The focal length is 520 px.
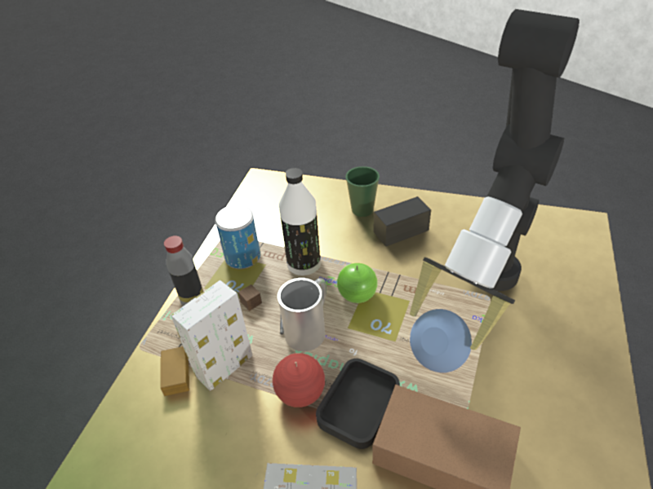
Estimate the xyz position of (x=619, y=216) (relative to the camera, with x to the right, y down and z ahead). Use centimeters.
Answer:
(118.2, -11.3, 210.6)

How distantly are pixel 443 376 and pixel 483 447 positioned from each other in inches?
6.32

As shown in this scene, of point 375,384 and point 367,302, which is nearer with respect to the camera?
point 375,384

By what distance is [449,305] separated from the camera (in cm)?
95.3

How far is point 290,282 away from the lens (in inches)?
34.17

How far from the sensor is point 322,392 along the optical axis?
80.6 centimetres

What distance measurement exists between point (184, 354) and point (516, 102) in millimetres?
634

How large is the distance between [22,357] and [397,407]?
1.51 meters

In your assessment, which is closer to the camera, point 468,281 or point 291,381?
point 468,281

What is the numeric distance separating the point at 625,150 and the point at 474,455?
223.1 centimetres

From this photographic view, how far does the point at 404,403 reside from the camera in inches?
29.57

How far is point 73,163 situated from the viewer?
258.6 cm

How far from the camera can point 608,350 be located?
2.842 ft

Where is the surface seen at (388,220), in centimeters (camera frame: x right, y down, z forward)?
(12.5, -4.8, 104.2)

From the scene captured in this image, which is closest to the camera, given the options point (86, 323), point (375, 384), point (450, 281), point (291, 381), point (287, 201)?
point (291, 381)

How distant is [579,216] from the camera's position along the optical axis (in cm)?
110.9

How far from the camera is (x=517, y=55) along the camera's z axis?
1.942 feet

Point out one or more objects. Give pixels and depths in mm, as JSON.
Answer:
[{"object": "tray", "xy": [357, 403], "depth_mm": 817}, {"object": "bottle", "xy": [299, 225], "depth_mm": 935}, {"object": "box", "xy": [213, 334], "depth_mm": 786}, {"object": "block", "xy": [174, 372], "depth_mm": 848}]
